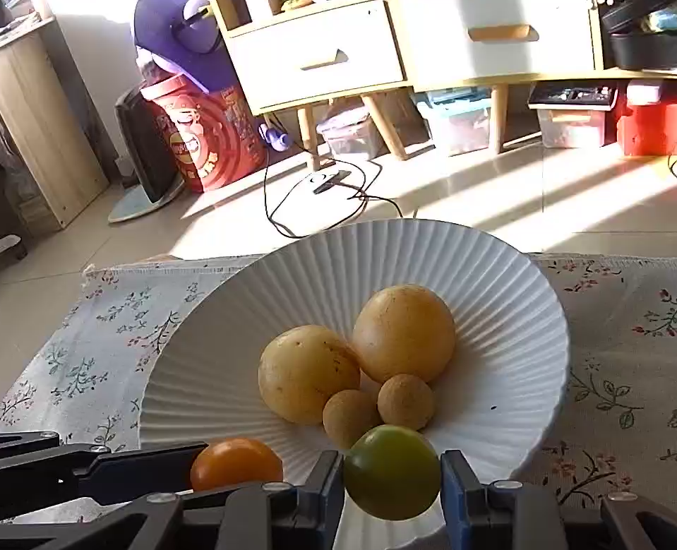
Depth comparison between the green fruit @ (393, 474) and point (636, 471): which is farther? point (636, 471)
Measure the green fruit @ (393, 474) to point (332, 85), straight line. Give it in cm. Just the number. 108.4
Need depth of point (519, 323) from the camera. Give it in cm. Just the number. 23.1
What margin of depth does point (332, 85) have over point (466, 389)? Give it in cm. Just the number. 87.6
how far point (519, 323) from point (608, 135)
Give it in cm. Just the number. 99.1
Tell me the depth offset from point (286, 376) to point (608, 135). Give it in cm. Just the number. 77.6
